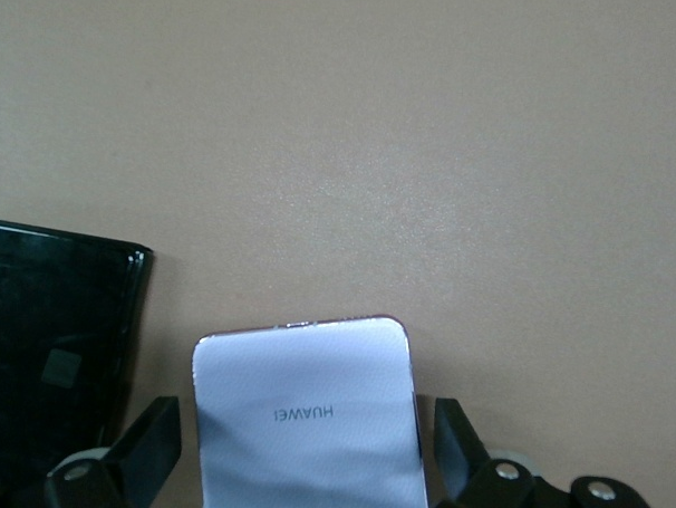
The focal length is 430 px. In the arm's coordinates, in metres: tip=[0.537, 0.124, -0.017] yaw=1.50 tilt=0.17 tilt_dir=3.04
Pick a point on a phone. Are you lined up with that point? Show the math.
Phone: at (302, 408)
Spot straight below the gripper: (307, 408)
Error right in the image: about 0.000 m
Error up in the image: about 0.007 m
Image right, in the arm's axes = (cos(yaw), sin(yaw)) = (cos(1.50), sin(1.50)) = (0.071, 0.997)
Image up, in the arm's axes = (-sin(yaw), cos(yaw)) = (-0.997, 0.071)
Move = error right * image right + error up * image up = 0.000 * (0.071, 0.997) + 0.007 * (-0.997, 0.071) = (-0.007, 0.000) m
Target = tip + move = (0.537, 0.124) + (-0.007, 0.000) = (0.530, 0.124) m
Length of the move = sqrt((-0.007)^2 + 0.000^2) = 0.007 m
Lined up (within 0.02 m)? 0.007 < 0.02, so yes
